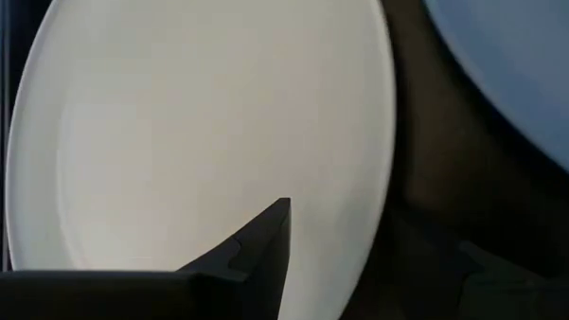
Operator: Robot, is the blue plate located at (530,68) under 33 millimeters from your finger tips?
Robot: nope
